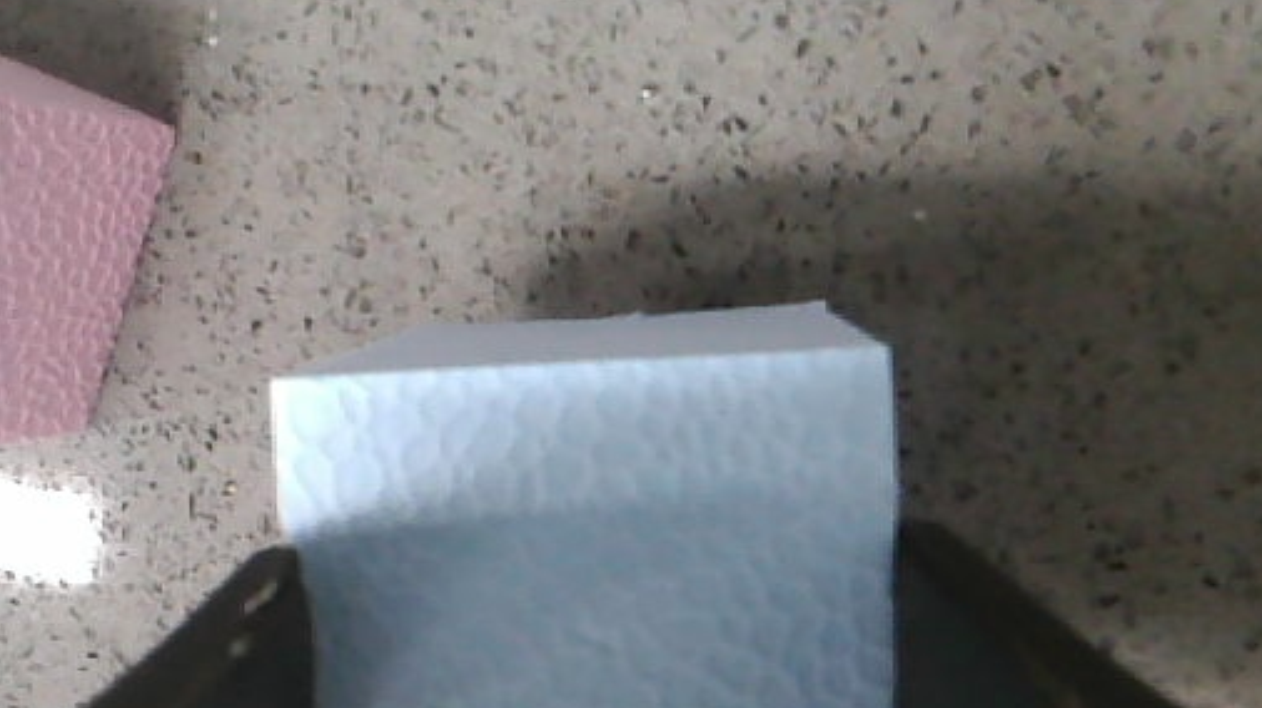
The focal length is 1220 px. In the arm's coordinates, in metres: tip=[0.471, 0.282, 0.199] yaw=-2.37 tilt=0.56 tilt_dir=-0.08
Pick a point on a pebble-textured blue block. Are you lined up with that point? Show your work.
Pebble-textured blue block: at (599, 542)
Going straight down, the gripper lands at: (619, 632)
Error right in the image ~ 0.003 m
Error up in the image ~ 0.010 m
Image right, in the arm's axes = (cos(yaw), sin(yaw)) = (cos(-2.37), sin(-2.37)) = (-0.717, -0.697)
Image up, in the arm's axes = (-sin(yaw), cos(yaw)) = (0.697, -0.717)
Move = error right * image right + error up * image up = 0.003 * (-0.717, -0.697) + 0.010 * (0.697, -0.717) = (0.005, -0.009) m
Target = tip + move = (0.471, 0.282) + (0.005, -0.009) = (0.476, 0.273) m
Distance to move = sqrt(0.005**2 + (-0.009)**2) = 0.010 m
Lined up (within 0.02 m)? 0.010 < 0.02, so yes
